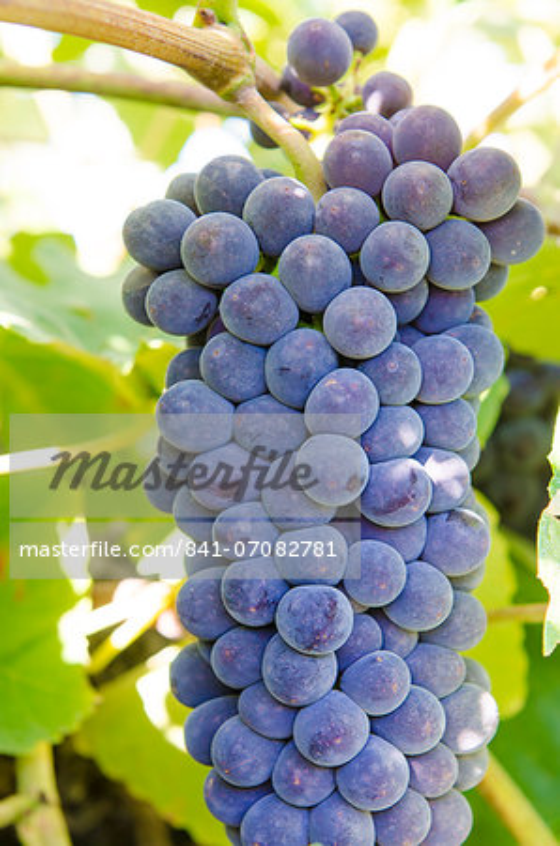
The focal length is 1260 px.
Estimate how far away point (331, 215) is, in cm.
25.9
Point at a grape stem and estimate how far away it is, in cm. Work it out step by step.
Location: (284, 140)
Edges: (243, 89), (326, 188)
Apparent size = sqrt((326 - 243)**2 + (188 - 89)**2) = 129 px
True size ~ 2.8 cm
Depth = focal length * true size / apparent size = 1260 * 2.8 / 129 = 27.3 cm
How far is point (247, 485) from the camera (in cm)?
26.1
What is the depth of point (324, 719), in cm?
24.9
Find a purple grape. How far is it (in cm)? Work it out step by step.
Location: (331, 730)
Edges: (299, 751), (361, 711)
Apparent size = sqrt((361 - 299)**2 + (751 - 711)**2) = 74 px
True size ~ 1.4 cm
Depth = focal length * true size / apparent size = 1260 * 1.4 / 74 = 23.8 cm
